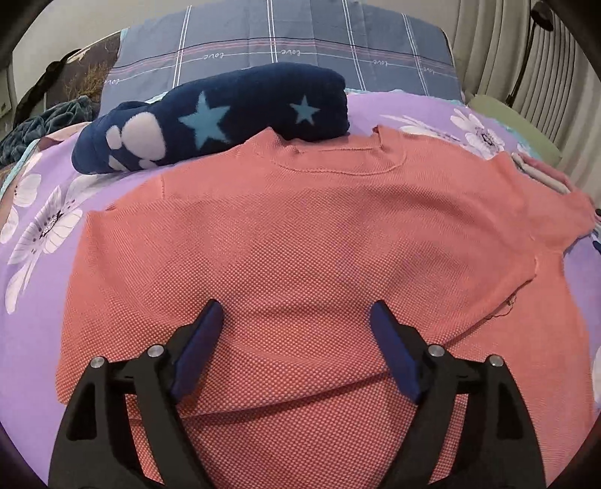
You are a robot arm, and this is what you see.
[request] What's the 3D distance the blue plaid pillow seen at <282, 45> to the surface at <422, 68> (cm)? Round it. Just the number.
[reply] 60
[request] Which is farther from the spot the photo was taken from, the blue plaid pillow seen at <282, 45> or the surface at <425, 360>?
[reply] blue plaid pillow seen at <282, 45>
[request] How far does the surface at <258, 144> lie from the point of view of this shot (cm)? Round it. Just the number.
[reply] 18
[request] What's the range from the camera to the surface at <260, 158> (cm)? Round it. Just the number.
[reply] 17
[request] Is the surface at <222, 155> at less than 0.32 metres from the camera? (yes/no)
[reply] yes
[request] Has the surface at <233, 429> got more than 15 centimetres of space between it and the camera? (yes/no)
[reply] no
